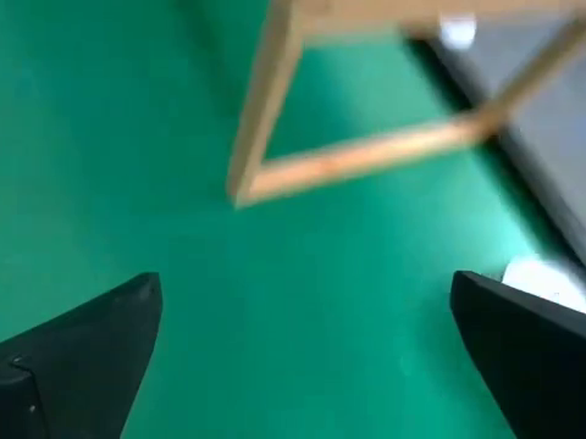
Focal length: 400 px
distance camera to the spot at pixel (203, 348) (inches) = 9
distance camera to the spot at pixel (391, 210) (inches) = 13
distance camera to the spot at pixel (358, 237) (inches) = 12
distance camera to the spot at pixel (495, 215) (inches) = 14
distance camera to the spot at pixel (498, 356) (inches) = 4
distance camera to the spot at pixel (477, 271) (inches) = 13
